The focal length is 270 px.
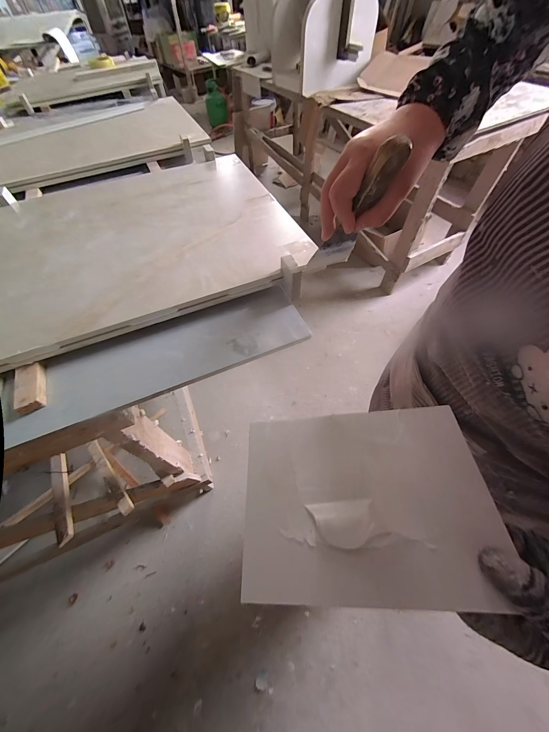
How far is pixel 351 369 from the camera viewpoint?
1.333m

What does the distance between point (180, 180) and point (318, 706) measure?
137.0 cm

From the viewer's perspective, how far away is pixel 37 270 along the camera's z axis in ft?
1.306

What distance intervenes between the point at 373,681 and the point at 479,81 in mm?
1325

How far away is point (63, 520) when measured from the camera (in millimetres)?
567

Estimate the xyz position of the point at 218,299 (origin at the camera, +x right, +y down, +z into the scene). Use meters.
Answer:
(-0.080, -0.095, 0.379)

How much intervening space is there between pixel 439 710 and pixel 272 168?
3087 millimetres

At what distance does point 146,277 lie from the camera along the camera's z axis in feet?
1.270

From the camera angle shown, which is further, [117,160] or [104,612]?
[104,612]

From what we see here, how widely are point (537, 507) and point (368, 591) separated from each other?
0.257 m

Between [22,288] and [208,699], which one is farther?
[208,699]

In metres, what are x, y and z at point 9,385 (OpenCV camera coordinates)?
(-0.332, 0.023, 0.329)

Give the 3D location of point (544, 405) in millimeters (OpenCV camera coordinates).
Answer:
(191, 27, 197)

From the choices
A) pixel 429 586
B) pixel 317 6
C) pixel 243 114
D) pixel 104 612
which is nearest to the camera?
pixel 429 586

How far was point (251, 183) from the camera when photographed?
0.528m

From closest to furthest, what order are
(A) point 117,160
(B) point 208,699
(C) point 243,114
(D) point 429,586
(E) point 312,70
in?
(D) point 429,586 < (A) point 117,160 < (B) point 208,699 < (E) point 312,70 < (C) point 243,114

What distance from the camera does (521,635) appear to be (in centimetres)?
18.9

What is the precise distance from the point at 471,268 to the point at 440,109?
157 mm

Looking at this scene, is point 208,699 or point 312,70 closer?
point 208,699

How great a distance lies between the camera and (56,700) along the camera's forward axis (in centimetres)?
78.5

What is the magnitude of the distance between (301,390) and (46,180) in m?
1.085

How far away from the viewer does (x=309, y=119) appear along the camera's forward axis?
1.529 m

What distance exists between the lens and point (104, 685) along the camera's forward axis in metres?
0.795
